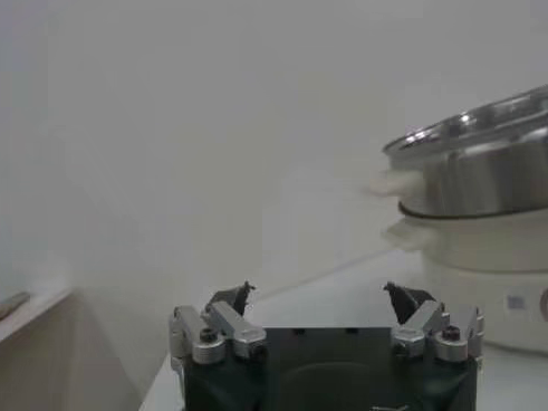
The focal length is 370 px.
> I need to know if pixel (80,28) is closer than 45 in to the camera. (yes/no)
yes
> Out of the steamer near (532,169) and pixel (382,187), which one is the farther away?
Between the steamer near (532,169) and pixel (382,187), the greater distance from the camera belongs to pixel (382,187).
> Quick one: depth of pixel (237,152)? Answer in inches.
From where the picture was taken, pixel (237,152) is about 26.4 in away.
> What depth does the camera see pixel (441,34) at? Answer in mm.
Pixel (441,34) sits 625 mm from the camera.
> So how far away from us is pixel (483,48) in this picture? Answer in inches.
Pixel (483,48) is at a depth of 24.8 in.
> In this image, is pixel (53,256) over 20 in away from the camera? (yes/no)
yes
